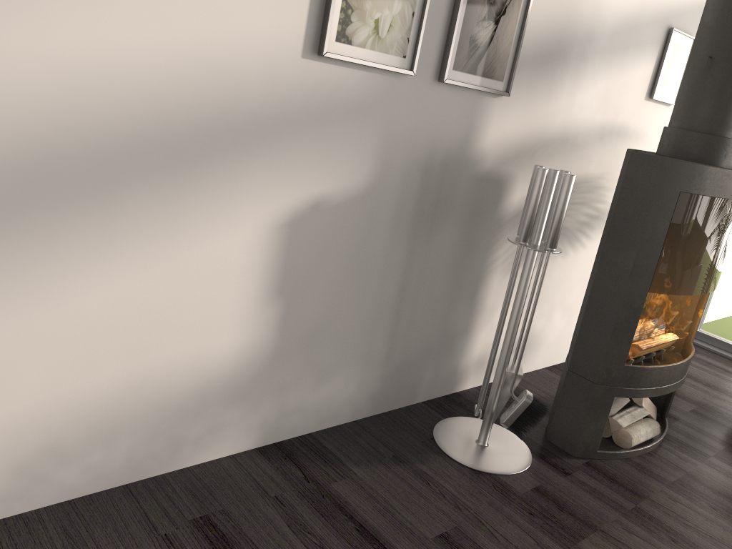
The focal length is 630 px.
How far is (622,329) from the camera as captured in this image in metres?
2.44

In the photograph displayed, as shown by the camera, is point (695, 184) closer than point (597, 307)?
Yes

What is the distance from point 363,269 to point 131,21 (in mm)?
1140

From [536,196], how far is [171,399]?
138 cm

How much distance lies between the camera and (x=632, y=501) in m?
2.35

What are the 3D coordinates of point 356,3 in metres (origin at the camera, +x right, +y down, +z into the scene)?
(-0.03, -0.74, 1.90)

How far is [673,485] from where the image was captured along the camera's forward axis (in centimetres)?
252

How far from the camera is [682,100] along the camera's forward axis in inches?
98.7

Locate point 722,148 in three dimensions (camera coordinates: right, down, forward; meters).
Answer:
(1.37, -0.39, 2.43)

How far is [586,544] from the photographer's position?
2063mm

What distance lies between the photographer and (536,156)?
9.11ft

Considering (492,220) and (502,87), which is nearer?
(502,87)

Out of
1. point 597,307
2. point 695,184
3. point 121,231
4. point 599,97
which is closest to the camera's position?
point 121,231

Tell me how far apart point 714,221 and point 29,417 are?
94.5 inches

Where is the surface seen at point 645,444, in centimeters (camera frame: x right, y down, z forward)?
(123, 86, 279)

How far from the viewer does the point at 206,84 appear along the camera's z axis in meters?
1.69

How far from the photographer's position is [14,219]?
149cm

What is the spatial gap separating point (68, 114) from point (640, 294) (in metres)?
2.03

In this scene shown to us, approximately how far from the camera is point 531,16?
8.07ft

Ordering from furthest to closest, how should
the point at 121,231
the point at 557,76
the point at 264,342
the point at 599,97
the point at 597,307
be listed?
the point at 599,97
the point at 557,76
the point at 597,307
the point at 264,342
the point at 121,231

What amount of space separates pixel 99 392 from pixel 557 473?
169cm

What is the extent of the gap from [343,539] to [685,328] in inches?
79.4
